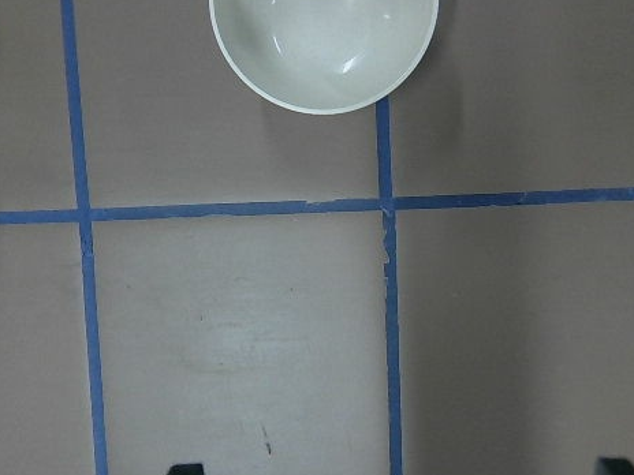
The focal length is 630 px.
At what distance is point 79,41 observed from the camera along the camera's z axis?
495 mm

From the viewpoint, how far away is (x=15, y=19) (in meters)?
0.497

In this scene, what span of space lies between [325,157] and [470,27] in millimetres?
146

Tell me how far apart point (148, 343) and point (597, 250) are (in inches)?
14.12

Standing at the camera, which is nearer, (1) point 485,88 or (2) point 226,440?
(1) point 485,88

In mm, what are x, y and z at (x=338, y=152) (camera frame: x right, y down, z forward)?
(16, -66, 488)

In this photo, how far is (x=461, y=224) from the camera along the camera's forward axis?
0.484 meters

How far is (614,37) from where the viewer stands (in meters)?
0.464

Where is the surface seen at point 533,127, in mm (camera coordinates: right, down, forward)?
(164, -83, 474)

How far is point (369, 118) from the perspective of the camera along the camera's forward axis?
485 mm

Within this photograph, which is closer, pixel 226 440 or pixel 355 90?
pixel 355 90

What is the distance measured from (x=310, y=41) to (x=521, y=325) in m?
0.272

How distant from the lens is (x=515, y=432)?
0.494m

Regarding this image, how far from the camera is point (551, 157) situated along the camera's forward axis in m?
0.475

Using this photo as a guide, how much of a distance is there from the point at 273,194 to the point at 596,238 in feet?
0.821

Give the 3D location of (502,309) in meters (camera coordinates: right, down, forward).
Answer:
(0.144, 0.056, 0.487)

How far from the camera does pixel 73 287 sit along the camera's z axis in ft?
1.674

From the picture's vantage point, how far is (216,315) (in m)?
0.504

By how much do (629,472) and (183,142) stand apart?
421 millimetres

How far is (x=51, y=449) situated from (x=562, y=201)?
452 millimetres
